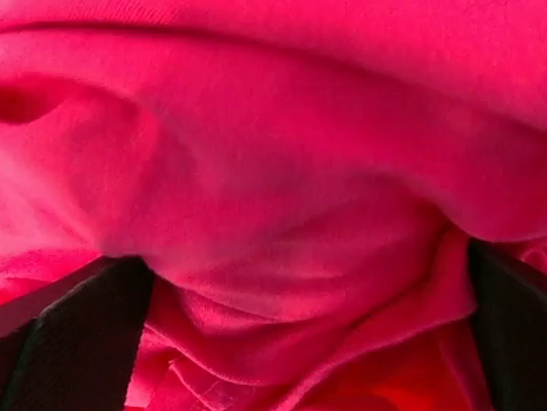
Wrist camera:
**Question:** Say how far the tool tip is from the shirt at [304, 118]. A rough figure will do.
**Answer:** 6 centimetres

